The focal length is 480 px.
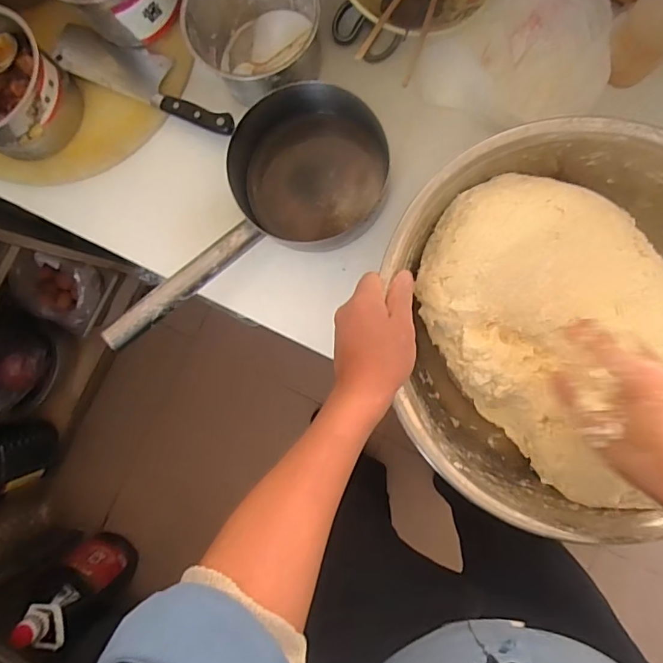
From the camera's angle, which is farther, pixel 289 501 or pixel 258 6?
pixel 258 6

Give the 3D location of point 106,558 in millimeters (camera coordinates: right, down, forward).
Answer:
(-521, 518, 1183)

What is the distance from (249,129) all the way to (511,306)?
34.9 cm

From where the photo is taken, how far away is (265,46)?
0.580m

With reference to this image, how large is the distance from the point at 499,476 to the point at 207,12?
61.1 centimetres

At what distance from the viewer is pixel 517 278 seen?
464 millimetres

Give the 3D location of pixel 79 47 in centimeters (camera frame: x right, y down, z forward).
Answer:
(-34.2, -38.6, 61.9)

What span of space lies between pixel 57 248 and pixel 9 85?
455 millimetres

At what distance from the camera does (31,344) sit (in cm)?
111.1

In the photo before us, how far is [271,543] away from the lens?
1.092 feet

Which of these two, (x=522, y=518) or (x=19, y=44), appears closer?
(x=522, y=518)

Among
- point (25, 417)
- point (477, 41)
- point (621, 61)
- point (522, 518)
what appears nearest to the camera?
point (522, 518)

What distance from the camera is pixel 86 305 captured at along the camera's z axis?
1.053 m

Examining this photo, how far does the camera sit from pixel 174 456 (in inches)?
54.49

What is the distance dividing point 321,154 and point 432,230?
0.580ft

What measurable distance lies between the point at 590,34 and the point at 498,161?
21.2cm

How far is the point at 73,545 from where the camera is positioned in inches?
48.25

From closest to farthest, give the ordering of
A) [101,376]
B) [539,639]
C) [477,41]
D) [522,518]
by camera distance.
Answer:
[539,639], [522,518], [477,41], [101,376]

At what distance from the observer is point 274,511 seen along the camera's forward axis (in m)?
0.346

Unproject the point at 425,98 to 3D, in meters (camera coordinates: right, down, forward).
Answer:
(0.118, -0.294, 0.571)

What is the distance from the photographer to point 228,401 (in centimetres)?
140.8

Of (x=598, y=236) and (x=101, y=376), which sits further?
(x=101, y=376)

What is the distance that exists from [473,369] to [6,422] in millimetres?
1070
